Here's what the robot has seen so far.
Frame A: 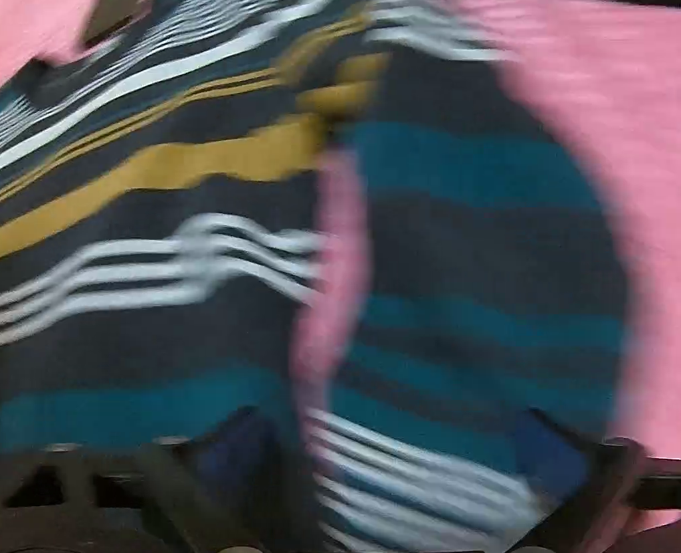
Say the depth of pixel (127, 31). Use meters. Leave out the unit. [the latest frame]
0.36
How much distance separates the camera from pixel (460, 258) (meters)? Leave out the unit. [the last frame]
0.20
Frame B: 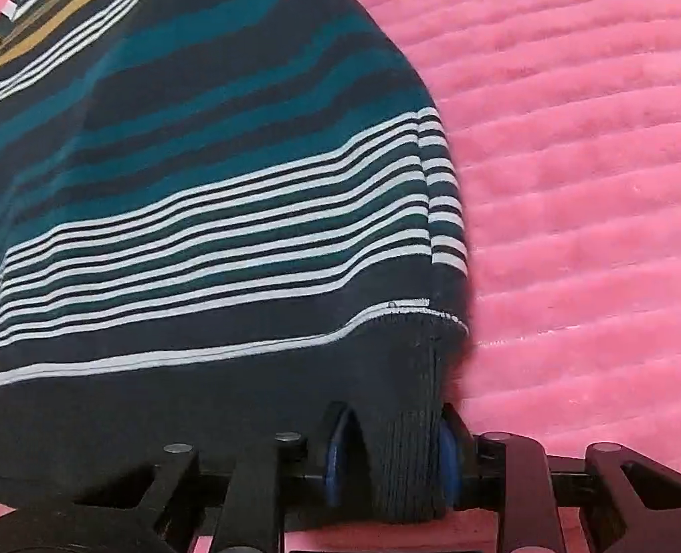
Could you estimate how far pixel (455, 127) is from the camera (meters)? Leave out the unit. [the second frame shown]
0.20
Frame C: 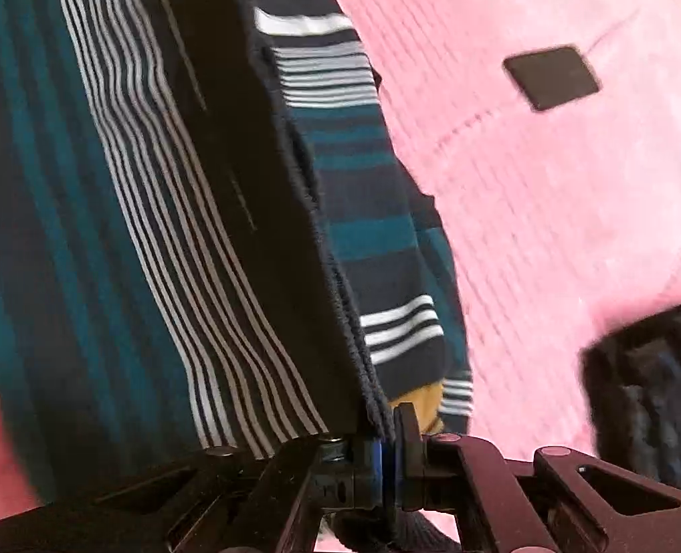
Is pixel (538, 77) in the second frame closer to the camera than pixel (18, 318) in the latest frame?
yes
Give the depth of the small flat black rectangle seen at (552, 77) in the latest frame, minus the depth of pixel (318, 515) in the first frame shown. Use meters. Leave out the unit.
0.37
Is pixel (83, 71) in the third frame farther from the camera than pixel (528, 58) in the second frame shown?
yes
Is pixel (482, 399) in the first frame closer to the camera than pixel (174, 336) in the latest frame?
yes
